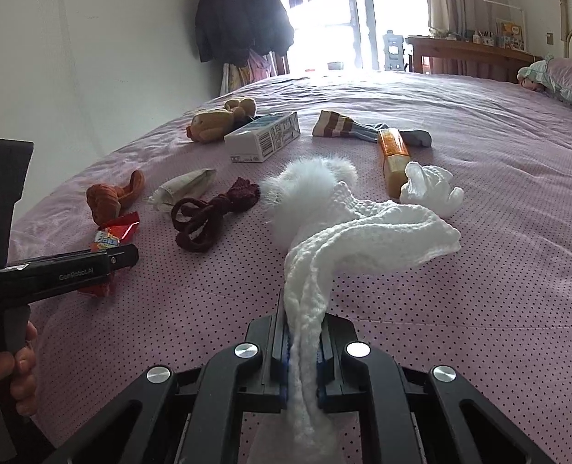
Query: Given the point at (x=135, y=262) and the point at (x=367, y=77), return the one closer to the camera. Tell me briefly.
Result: It's the point at (x=135, y=262).
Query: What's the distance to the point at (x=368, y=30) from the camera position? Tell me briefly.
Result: 196.1cm or so.
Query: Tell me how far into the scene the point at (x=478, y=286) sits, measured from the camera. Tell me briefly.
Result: Maybe 15.1cm.
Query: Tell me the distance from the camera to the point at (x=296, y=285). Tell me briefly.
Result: Maybe 10.9cm.
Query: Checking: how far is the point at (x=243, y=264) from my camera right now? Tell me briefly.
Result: 20.1cm.
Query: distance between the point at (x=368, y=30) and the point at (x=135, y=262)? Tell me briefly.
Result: ~265.8cm
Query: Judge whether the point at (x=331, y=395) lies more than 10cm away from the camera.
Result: No.
